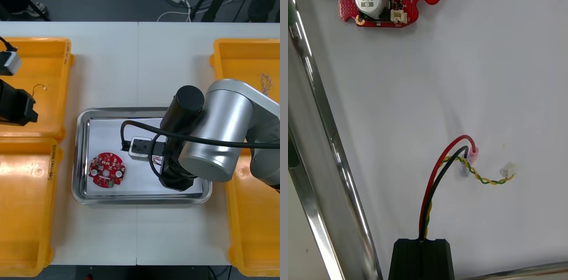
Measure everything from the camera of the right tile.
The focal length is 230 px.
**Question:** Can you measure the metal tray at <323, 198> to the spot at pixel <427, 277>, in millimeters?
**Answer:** Approximately 101 millimeters.

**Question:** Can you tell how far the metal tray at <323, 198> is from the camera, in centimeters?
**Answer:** Approximately 15.5 centimeters.

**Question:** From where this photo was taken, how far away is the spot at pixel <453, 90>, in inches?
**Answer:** Approximately 6.1 inches.

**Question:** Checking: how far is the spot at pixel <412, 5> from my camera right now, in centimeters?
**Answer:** Approximately 13.2 centimeters.

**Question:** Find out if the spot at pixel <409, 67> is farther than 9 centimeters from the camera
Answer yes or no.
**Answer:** Yes.

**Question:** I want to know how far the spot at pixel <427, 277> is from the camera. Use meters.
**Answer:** Approximately 0.084 meters.

